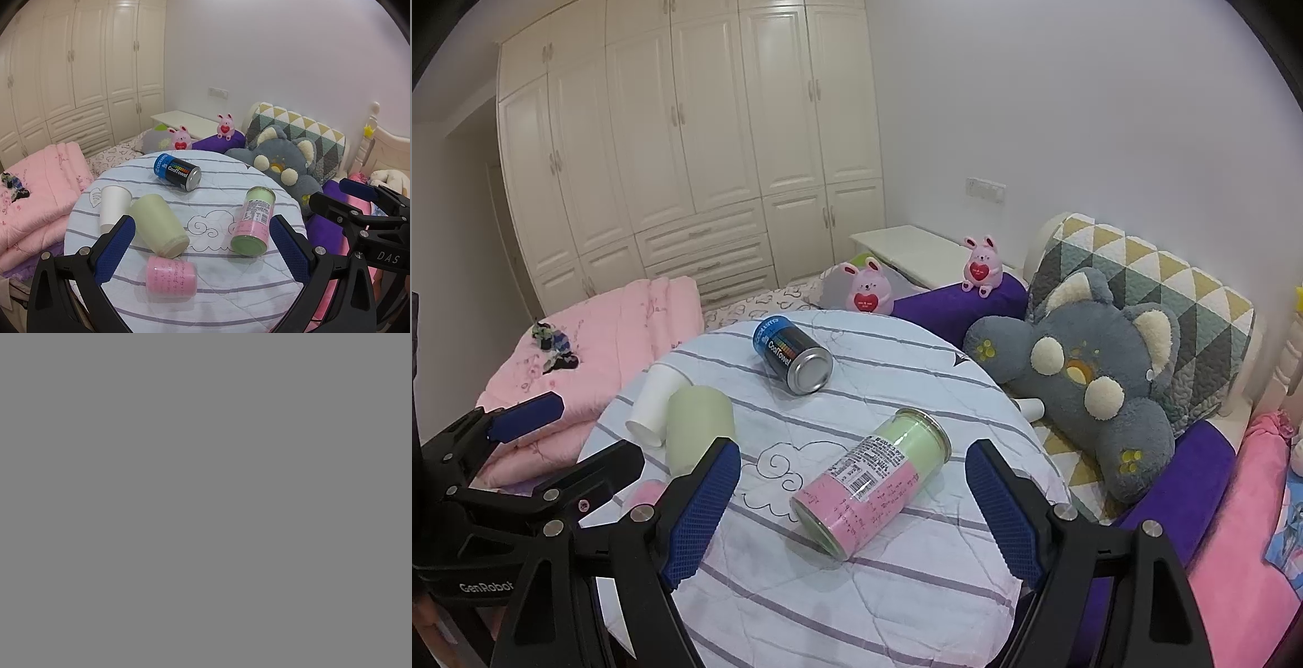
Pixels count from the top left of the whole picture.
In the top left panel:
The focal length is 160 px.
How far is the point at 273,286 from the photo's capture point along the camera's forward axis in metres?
0.196

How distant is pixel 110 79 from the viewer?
1422mm

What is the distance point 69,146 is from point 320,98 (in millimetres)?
1977

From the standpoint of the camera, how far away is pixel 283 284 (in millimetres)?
197

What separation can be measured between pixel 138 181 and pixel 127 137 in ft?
5.892

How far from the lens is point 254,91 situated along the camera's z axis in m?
1.169

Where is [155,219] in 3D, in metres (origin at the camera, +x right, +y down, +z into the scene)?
(-0.079, 0.085, 0.243)

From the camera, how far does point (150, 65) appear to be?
1695mm

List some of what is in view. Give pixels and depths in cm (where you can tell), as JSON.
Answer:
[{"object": "white paper cup", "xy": [112, 208], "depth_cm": 26.0}, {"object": "pink cup", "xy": [171, 279], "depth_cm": 17.1}, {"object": "pale green cup", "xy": [159, 225], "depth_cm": 23.6}, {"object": "pink-and-green can", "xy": [253, 221], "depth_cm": 25.0}, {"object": "folded pink quilt", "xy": [34, 196]}, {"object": "blue-black CoolTowel can", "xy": [178, 171], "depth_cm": 37.5}]

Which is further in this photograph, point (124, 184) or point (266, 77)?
point (266, 77)

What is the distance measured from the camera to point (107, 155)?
1304mm

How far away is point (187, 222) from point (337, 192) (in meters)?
0.727

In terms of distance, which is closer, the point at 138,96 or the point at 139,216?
the point at 139,216

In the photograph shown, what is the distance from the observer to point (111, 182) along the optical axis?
1.293ft

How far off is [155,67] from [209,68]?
0.846 metres

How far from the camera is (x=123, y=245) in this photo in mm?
84

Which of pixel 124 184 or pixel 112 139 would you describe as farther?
pixel 112 139

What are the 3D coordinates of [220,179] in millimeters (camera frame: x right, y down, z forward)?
(42, 37, 438)
